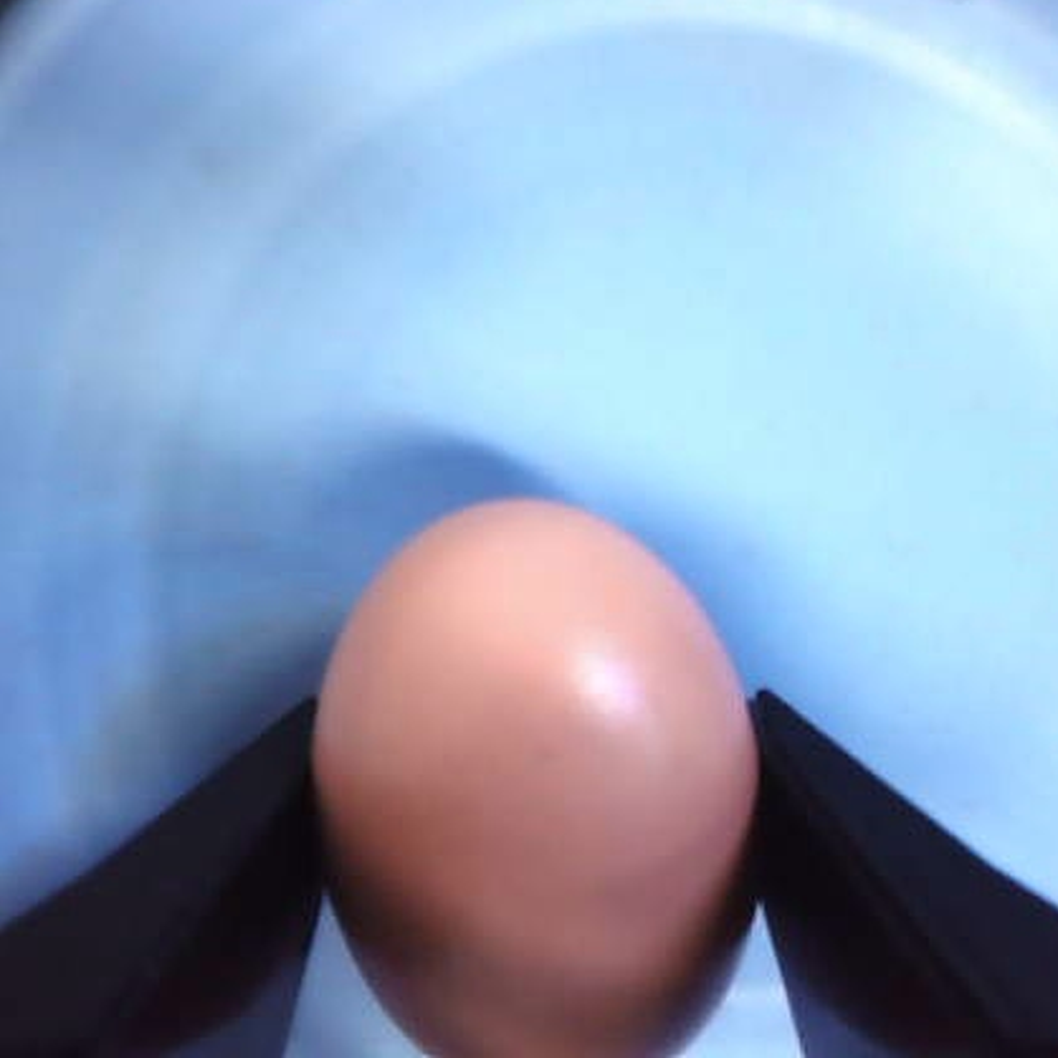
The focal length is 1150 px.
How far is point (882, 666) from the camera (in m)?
0.142
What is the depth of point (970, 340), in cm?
14.2
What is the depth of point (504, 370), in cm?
13.9
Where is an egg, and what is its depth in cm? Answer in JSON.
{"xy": [537, 768], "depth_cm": 9.9}
